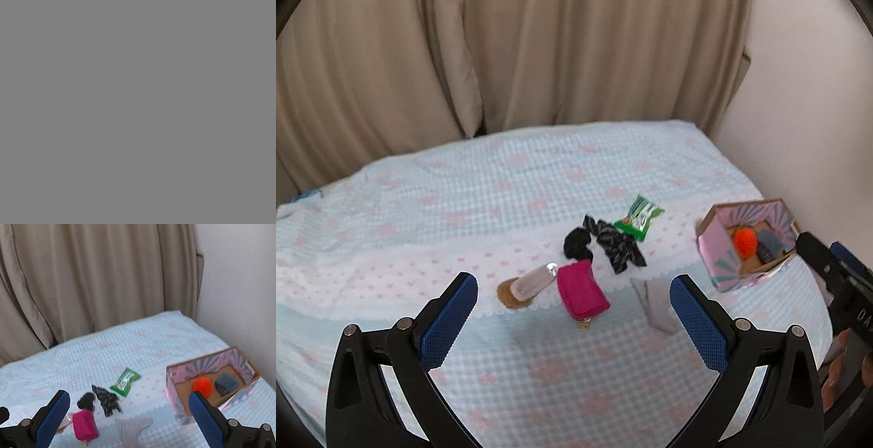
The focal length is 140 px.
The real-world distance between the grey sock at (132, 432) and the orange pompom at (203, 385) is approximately 10.3 in.
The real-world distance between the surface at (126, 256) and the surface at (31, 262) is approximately 21.7 in.
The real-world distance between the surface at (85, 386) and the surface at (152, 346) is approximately 13.7 in.
